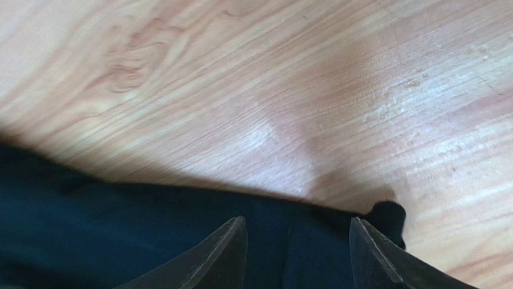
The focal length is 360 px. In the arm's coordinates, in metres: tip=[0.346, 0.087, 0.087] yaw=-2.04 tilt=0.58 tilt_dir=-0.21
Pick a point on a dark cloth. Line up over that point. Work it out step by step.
Dark cloth: pixel (50, 212)
Where the gripper would land: (317, 178)
Error right in the image: about -0.184 m
Error up in the image: about -0.028 m
Image right, in the arm's axes = (cos(yaw), sin(yaw)) = (cos(-2.04), sin(-2.04)) = (-0.452, -0.892)
Image up, in the arm's axes = (-sin(yaw), cos(yaw)) = (0.892, -0.452)
Move = error right * image right + error up * image up = -0.184 * (-0.452, -0.892) + (-0.028) * (0.892, -0.452) = (0.058, 0.177) m
Target = tip + move = (0.346, 0.087) + (0.058, 0.177) = (0.404, 0.264) m
Length of the move = sqrt(0.058^2 + 0.177^2) = 0.186 m
Lined up to begin with (within 0.02 m)? 0.186 >= 0.02, so no
